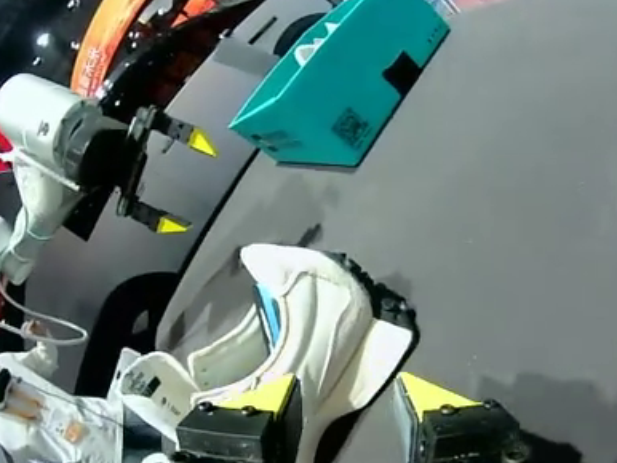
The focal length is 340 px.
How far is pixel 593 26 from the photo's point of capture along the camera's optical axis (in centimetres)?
20.5

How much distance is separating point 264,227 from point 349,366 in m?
0.41

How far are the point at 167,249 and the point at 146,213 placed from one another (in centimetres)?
223.0

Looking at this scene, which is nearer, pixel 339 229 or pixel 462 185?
pixel 462 185

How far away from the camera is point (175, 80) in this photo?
2174 millimetres

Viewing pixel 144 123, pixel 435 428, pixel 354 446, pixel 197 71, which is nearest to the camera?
pixel 435 428

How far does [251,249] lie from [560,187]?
21.7 centimetres

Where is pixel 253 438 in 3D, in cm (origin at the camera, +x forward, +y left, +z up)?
(7.2, 1.5, -5.1)

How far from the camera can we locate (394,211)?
1.071ft

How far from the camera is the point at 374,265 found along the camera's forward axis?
30.8 centimetres

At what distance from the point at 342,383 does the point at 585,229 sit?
19.4 centimetres

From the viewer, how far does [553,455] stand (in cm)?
10.8

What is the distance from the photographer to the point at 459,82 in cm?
35.1

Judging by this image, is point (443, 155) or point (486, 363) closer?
point (486, 363)

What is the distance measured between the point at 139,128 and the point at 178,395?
28.3 centimetres

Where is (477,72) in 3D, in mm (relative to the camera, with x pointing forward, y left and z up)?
(332, -191, 192)

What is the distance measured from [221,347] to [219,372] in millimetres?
21

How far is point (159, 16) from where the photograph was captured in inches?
156.69

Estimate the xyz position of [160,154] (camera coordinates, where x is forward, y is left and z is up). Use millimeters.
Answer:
(2219, 1059, 558)

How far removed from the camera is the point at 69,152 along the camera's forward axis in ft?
0.96

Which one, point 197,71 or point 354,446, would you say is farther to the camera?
point 197,71

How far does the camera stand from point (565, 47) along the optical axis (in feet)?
0.76

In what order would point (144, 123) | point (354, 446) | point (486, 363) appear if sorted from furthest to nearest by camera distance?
point (144, 123) → point (354, 446) → point (486, 363)
